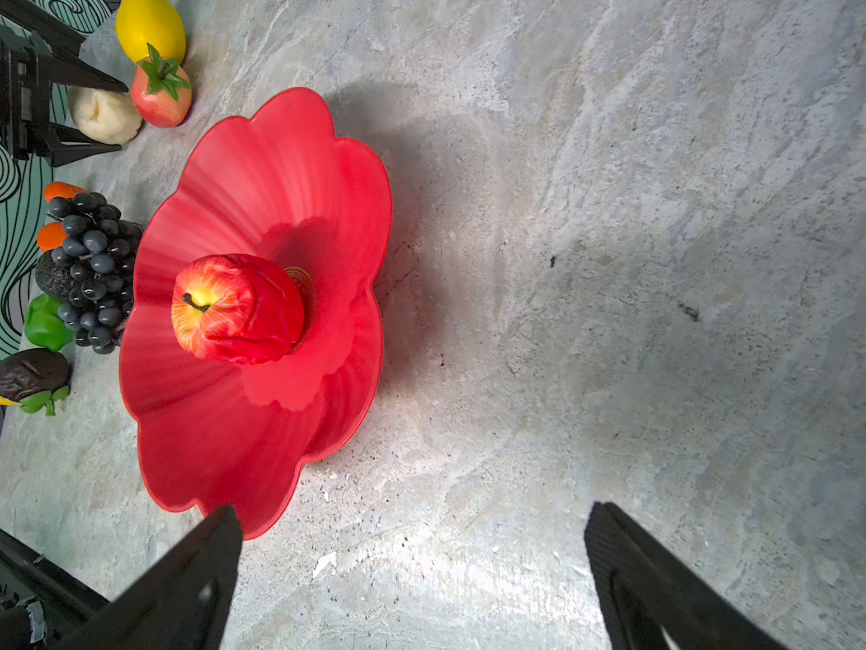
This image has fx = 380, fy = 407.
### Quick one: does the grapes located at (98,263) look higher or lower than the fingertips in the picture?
higher

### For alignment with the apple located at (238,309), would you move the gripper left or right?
left

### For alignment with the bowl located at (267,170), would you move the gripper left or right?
left

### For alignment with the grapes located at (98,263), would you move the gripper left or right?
left

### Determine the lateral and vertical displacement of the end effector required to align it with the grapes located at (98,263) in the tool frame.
left by 0.300 m and down by 0.036 m

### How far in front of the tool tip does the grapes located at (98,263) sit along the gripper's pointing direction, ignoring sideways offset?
0.277 m

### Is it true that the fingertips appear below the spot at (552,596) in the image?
no

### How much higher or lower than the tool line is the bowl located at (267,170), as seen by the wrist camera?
up by 0.049 m

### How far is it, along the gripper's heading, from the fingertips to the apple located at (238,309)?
0.127 m

